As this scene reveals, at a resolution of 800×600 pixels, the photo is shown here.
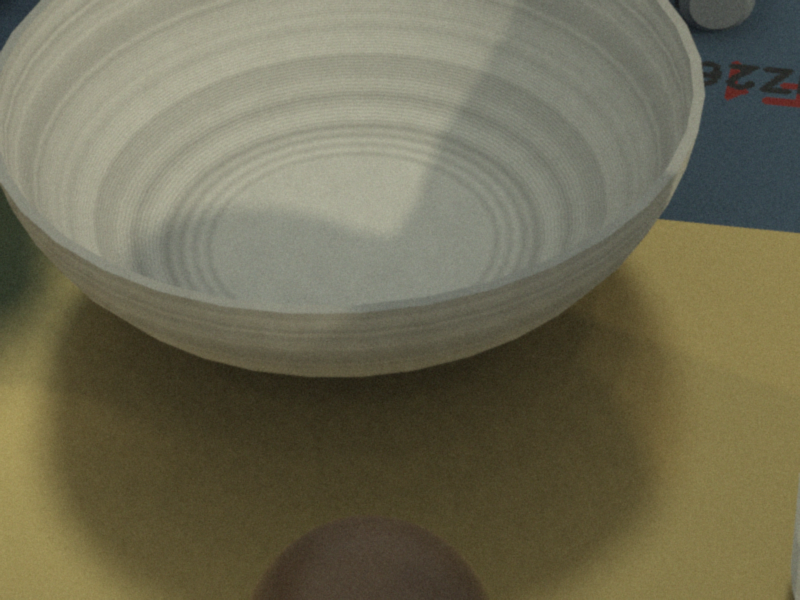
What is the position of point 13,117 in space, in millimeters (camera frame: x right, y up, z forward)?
(-105, 49, 669)

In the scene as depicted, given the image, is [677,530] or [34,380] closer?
[677,530]

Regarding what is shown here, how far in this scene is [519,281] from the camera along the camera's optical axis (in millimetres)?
592

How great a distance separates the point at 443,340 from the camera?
601mm

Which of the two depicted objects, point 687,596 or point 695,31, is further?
point 695,31

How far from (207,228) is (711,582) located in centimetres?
18.8

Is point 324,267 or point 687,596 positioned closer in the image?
point 687,596

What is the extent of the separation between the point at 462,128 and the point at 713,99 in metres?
0.080

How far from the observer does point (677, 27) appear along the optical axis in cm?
67.1

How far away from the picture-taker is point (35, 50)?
0.686 m

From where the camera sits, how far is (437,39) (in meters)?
0.734

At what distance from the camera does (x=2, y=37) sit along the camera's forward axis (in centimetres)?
78.4

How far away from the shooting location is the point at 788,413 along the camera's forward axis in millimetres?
638

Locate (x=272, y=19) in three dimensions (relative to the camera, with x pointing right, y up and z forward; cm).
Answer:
(-3.8, 8.3, 73.5)

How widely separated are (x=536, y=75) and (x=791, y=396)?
0.133 m

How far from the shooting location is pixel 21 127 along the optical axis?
67.2 cm

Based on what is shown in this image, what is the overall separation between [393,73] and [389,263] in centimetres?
7.6

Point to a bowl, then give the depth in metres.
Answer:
(344, 166), 0.719 metres
